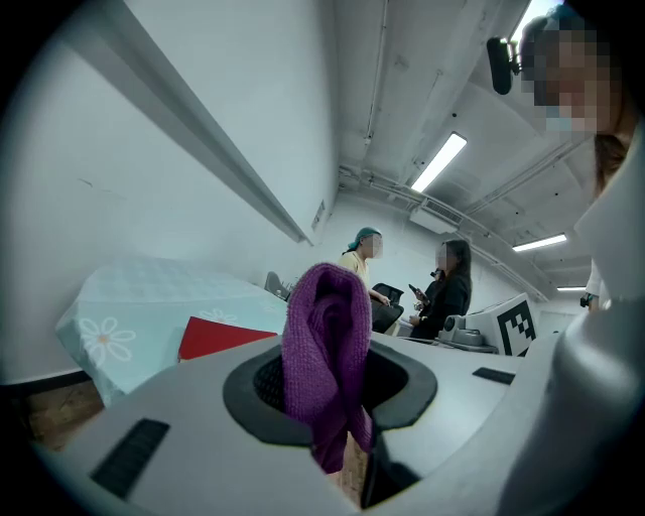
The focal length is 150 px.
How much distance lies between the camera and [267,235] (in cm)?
161.7

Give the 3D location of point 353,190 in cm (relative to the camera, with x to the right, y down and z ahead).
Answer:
(70.1, -155.4, 344.7)

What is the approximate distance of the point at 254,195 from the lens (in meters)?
1.15

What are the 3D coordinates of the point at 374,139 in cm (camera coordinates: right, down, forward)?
(80.7, -186.3, 202.6)

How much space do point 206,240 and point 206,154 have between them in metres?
0.53

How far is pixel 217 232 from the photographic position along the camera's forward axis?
935 mm

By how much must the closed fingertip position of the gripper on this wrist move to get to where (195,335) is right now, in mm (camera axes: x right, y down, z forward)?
(-317, 137, 167)

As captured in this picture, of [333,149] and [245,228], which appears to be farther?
[333,149]

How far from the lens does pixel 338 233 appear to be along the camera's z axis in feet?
11.04

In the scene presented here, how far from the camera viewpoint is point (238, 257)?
1.28 m

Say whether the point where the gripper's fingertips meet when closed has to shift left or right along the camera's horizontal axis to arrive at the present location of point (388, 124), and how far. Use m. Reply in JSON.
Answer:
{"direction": "right", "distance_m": 0.908}

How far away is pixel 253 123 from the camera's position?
2.114 ft

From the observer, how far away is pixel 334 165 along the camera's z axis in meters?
2.41

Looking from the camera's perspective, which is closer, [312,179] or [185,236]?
[185,236]

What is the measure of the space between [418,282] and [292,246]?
9.097ft

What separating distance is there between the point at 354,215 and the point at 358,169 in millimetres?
1054

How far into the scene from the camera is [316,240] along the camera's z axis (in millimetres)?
3207

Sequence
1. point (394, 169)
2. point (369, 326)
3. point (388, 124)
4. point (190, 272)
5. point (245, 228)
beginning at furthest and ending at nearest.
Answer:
1. point (394, 169)
2. point (388, 124)
3. point (245, 228)
4. point (190, 272)
5. point (369, 326)

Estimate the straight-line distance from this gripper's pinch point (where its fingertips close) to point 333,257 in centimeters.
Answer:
315.7

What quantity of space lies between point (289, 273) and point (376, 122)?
2.83 m

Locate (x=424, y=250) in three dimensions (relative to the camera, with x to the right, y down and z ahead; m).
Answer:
(2.333, -0.126, 3.156)

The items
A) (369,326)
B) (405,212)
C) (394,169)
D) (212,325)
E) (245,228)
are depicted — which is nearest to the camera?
(369,326)

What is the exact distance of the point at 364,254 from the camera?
1.16 meters

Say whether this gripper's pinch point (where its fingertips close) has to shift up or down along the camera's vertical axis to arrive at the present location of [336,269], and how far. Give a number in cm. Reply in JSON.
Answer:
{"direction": "up", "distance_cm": 4.6}

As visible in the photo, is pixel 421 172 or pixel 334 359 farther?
pixel 421 172

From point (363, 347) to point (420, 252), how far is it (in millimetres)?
3792

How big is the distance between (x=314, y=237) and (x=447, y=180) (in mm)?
2766
